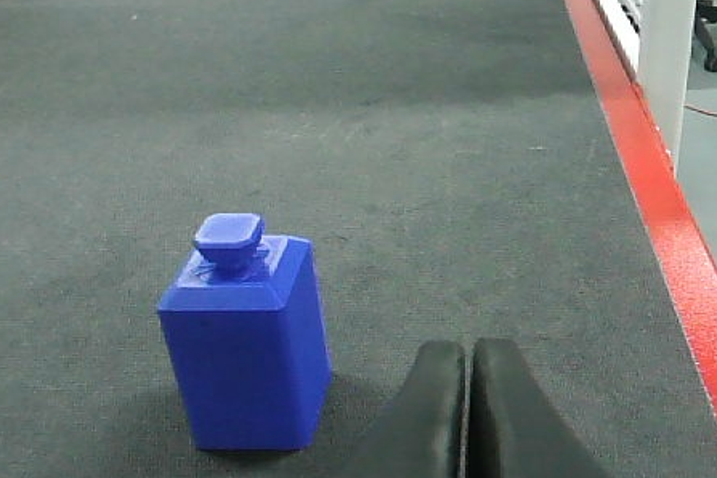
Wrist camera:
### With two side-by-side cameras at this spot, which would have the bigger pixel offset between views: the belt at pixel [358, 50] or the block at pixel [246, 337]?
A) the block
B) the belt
A)

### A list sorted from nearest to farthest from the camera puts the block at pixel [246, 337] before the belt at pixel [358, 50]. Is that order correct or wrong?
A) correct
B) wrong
A)

